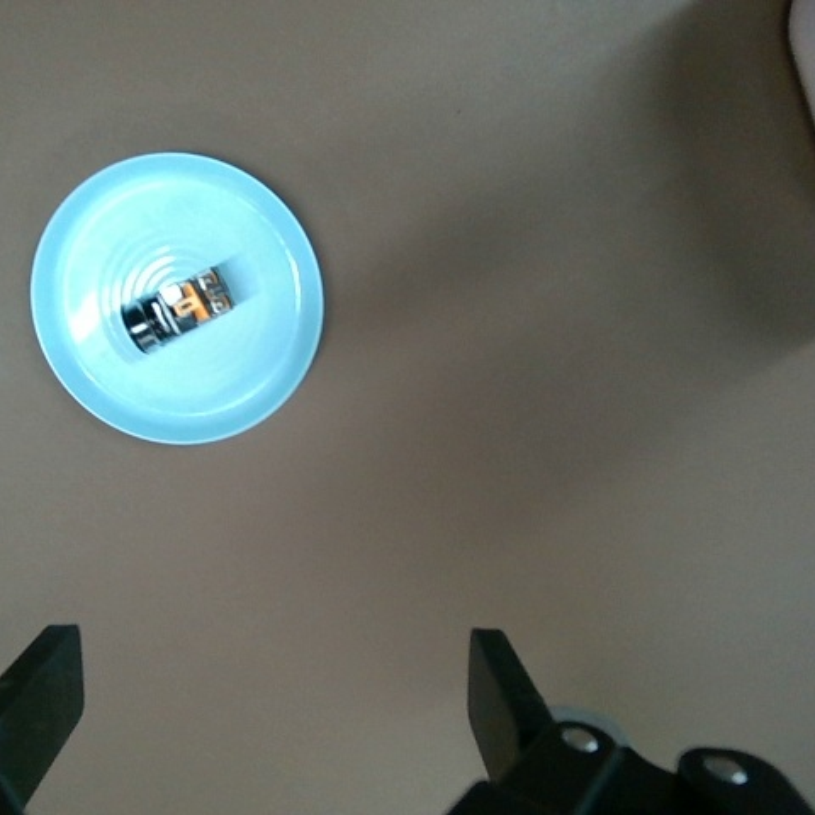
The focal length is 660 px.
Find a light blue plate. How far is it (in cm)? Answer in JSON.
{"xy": [163, 216], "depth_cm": 42.0}
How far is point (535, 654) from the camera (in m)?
0.54
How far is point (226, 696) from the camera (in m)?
0.52
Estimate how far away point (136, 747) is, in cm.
52.3
